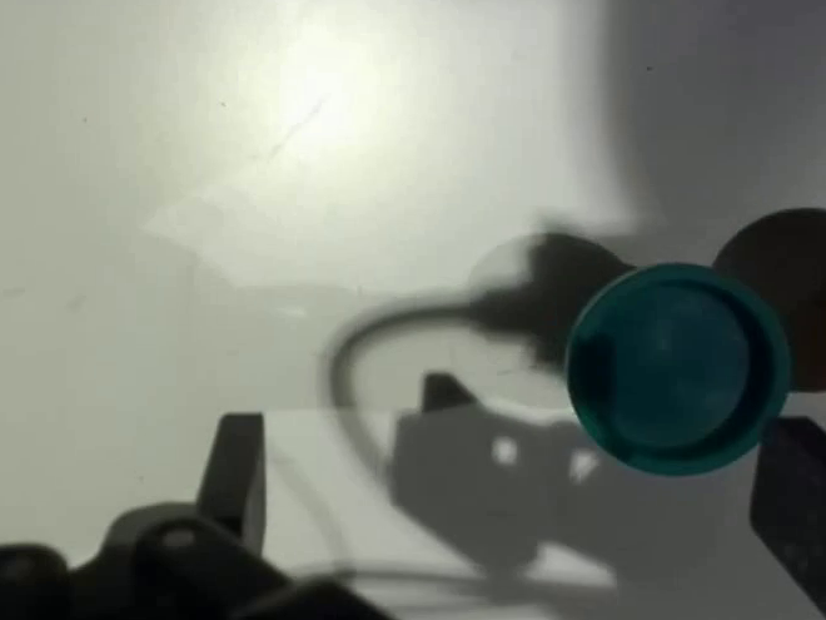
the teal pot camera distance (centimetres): 22.2
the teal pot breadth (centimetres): 5.1
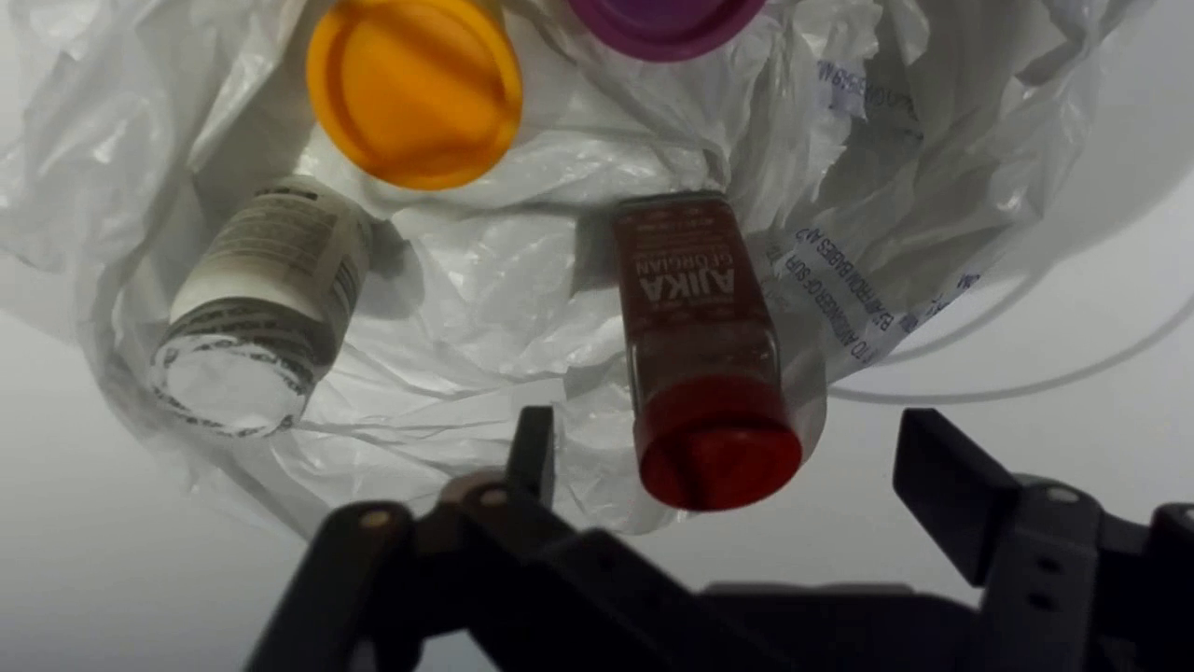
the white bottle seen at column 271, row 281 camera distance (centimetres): 19.0
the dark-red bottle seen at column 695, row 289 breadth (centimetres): 4.3
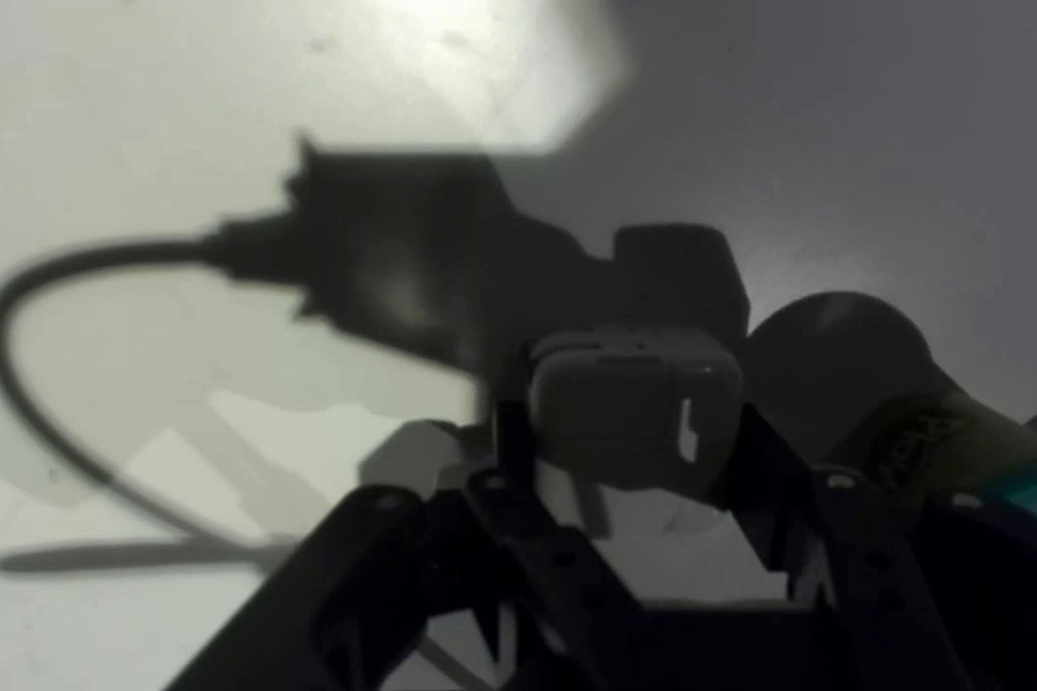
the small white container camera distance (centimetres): 14.7
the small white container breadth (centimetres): 4.5
